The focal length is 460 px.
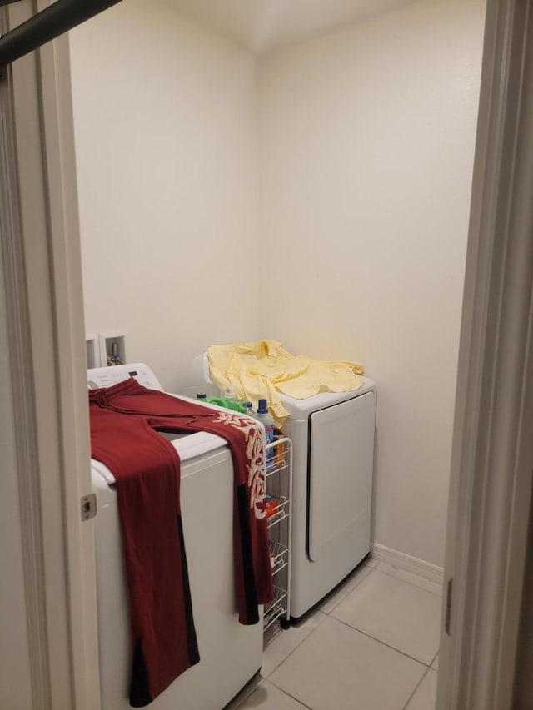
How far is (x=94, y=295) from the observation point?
1940 millimetres

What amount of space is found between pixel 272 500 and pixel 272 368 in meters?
0.67

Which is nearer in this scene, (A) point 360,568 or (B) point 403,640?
(B) point 403,640

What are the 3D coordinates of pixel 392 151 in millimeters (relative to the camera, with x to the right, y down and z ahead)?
(595, -963, 2182)

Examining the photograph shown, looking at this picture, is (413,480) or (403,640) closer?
(403,640)

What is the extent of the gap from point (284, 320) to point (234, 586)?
150 centimetres

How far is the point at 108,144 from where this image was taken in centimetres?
192

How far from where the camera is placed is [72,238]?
0.89 m

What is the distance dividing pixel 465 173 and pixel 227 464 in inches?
63.0

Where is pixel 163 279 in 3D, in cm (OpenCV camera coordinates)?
(-49, -36, 220)

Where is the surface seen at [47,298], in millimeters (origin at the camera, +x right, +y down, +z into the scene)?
(-409, -106, 865)

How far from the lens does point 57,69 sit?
833 millimetres

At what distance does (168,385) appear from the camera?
2268 millimetres

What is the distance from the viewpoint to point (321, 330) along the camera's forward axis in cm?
252

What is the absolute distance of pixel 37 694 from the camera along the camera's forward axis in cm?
100

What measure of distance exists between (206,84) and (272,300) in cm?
114

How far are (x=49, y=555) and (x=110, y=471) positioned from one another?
0.25 metres

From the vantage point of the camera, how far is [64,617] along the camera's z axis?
974 mm

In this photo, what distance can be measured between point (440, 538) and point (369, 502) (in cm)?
37

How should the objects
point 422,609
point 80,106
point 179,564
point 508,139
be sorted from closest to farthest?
1. point 508,139
2. point 179,564
3. point 80,106
4. point 422,609

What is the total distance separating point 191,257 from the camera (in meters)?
2.31

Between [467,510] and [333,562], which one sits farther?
[333,562]

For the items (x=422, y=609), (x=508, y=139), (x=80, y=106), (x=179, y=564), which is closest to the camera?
(x=508, y=139)
